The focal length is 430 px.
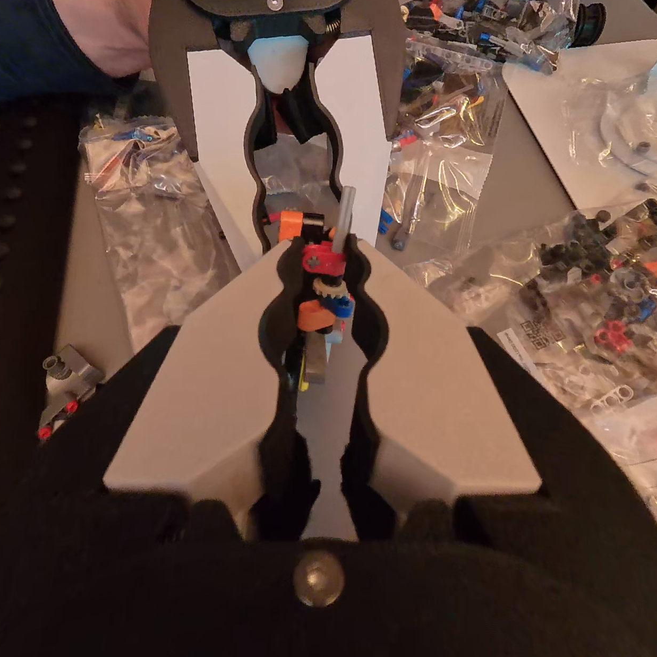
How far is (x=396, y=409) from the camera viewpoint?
77mm

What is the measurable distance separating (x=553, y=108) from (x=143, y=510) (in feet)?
1.205

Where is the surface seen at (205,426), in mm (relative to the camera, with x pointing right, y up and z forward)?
(-21, -16, 74)

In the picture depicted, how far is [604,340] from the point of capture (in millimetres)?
230

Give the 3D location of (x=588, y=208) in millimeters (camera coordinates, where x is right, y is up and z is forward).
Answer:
(166, 79, 269)

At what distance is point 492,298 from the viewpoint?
24.4cm

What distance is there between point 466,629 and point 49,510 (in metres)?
0.055

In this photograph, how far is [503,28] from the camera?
1.070 ft

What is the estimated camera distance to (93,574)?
0.185 feet

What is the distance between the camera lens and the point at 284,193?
10.86 inches

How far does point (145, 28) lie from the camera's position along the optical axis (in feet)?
0.708

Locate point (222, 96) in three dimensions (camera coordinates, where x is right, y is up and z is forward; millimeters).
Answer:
(-41, 90, 153)

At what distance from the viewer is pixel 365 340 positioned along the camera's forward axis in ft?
0.354

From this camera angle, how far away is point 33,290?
0.233 metres
